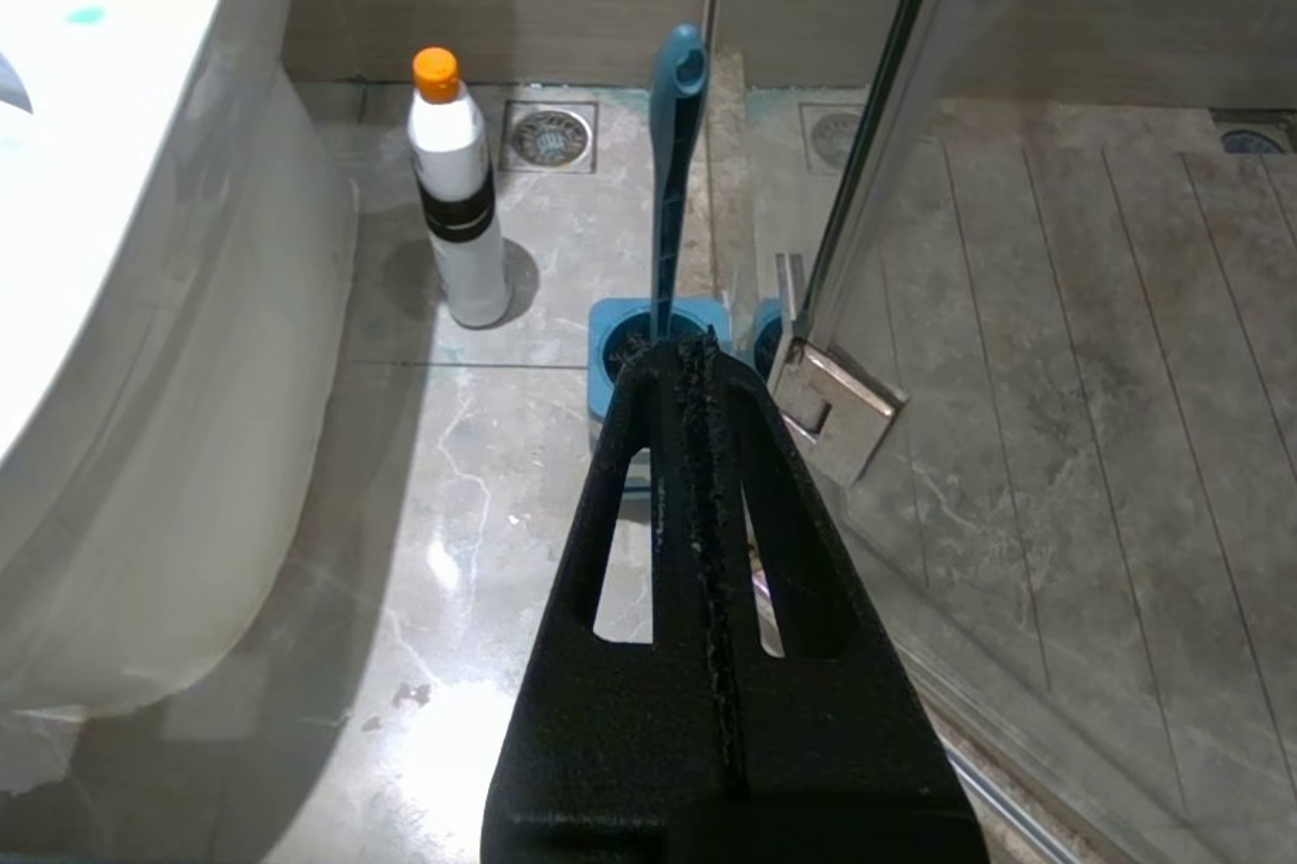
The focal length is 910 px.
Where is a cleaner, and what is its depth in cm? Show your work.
Location: (451, 156)
Edge pixels: (419, 192), (492, 181)
Size in pixels = √((492 - 419)² + (192 - 181)²) = 74 px
Physical size ≈ 5.4 cm
Depth = focal length × physical size / size in pixels = 910 × 5.4 / 74 = 66.4 cm
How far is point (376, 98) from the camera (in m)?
0.93
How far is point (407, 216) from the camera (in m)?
0.86
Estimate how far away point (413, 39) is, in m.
0.89
